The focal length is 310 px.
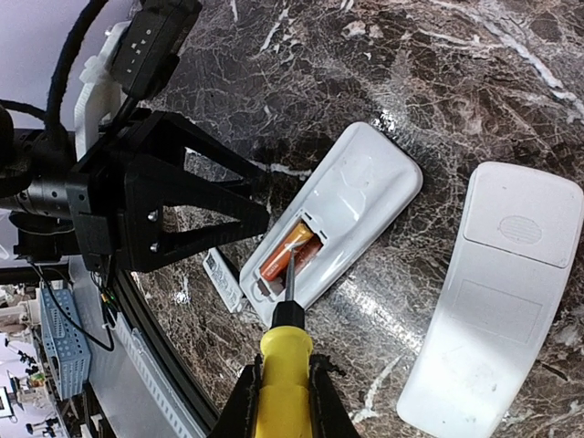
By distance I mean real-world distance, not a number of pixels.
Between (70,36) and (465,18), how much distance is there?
0.182 m

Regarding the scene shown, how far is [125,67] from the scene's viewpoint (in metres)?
0.120

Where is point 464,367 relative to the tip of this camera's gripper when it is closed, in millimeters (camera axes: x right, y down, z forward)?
(81, 14, 19)

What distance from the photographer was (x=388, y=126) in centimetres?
15.5

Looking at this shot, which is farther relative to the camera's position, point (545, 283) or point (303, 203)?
point (303, 203)

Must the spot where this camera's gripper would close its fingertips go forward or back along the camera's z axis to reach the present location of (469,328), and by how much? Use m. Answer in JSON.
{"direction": "forward", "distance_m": 0.019}

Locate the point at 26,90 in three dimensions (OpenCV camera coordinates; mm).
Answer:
(-477, -239, 409)

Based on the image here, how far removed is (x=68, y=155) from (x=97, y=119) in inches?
1.07

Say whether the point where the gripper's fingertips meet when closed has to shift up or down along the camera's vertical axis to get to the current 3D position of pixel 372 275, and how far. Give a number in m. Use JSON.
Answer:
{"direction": "up", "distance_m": 0.022}

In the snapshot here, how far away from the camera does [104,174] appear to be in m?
0.135

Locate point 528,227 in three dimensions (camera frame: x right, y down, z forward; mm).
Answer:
(98, 3, 98)

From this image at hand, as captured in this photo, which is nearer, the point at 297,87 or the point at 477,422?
the point at 477,422

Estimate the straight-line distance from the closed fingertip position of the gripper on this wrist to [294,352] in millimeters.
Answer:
9

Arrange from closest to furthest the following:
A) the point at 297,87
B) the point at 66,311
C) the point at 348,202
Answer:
the point at 348,202
the point at 297,87
the point at 66,311

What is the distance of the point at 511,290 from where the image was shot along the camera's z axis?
0.102 meters

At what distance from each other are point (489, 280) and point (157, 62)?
17.2 centimetres

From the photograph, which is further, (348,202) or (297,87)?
(297,87)

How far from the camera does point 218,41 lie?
24.9 cm

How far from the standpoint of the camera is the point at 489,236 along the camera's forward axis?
10.9cm

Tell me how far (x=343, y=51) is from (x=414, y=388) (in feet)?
0.628

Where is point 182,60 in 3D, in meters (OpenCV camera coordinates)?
(-0.107, -0.168, 0.289)

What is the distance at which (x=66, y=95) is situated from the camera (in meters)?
0.465

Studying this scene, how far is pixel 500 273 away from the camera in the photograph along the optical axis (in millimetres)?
105

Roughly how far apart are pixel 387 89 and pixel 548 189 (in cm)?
9.8

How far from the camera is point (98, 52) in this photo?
454mm

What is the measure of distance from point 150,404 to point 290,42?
0.464m

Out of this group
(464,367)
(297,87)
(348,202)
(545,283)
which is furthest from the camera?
(297,87)
